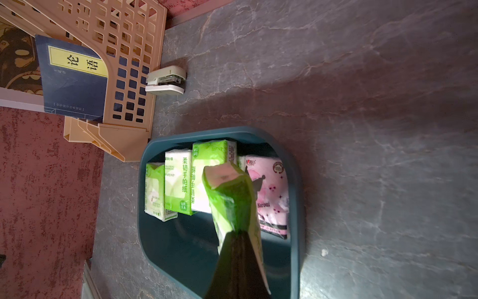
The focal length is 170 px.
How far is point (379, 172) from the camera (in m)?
0.145
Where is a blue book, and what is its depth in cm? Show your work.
Location: (73, 71)
Opposite edges: (62, 114), (74, 44)
Size in the image = sqrt((74 - 62)^2 + (114 - 44)^2) = 71 px
Physical size ≈ 12.9 cm
Distance from the camera = focal length * physical size / size in the image = 170 * 12.9 / 71 = 30.9 cm
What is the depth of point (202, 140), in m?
0.203
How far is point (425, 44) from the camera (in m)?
0.132
